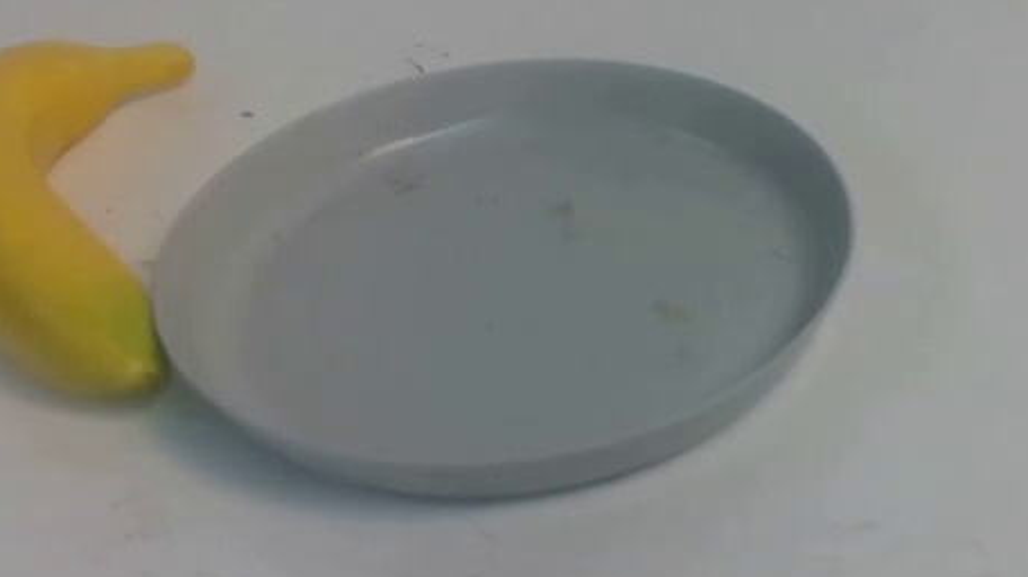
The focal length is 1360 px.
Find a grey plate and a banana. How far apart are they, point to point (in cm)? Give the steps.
Grey plate: pixel (515, 278), depth ≈ 39.7 cm
Banana: pixel (48, 291), depth ≈ 35.0 cm
Offset across the image ≈ 11.2 cm
Depth offset = 39.7 - 35.0 = 4.7 cm
Straight-line distance = √(offset across the image² + depth offset²) = √(11.2² + 4.7²) = 12.1 cm
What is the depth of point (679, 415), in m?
0.328
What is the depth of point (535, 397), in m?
0.357
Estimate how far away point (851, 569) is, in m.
0.313
